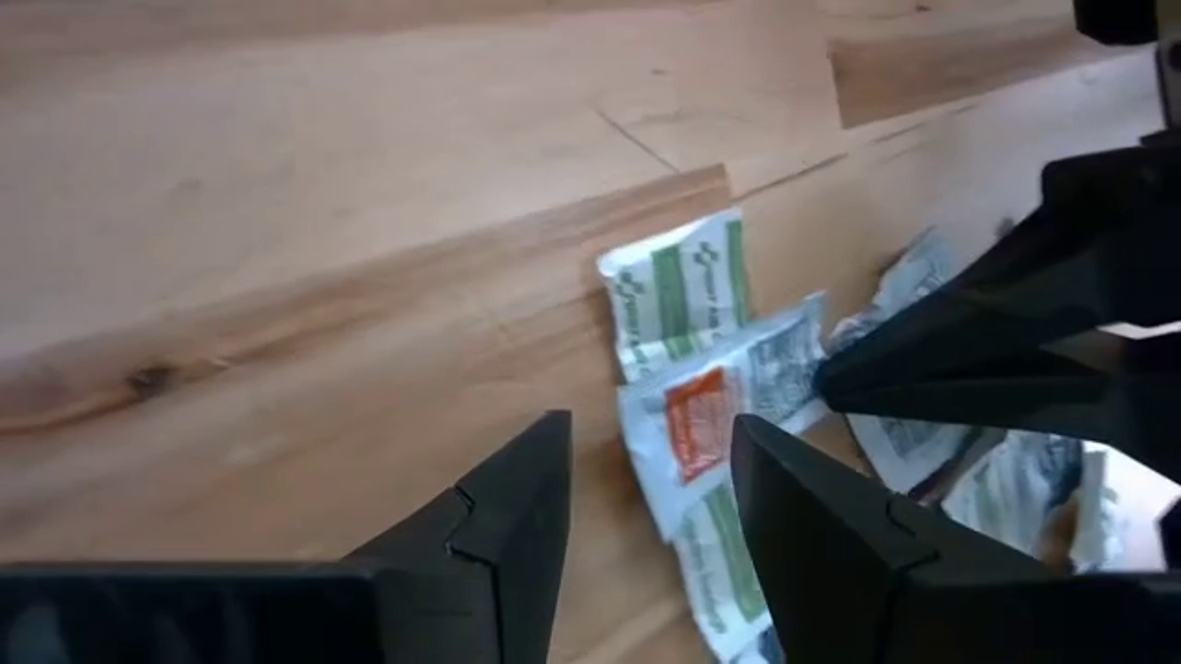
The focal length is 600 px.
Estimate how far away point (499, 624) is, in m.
0.059
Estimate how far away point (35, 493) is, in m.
0.071
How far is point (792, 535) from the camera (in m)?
0.078
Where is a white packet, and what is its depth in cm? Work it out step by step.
Position in the image: (674, 275)
Edges: (660, 235), (701, 349)
Size in the image = √((701 − 660)² + (349 − 235)²) = 121 px
Real size ≈ 2.4 cm
Distance = focal length × real size / size in the image = 600 × 2.4 / 121 = 11.9 cm
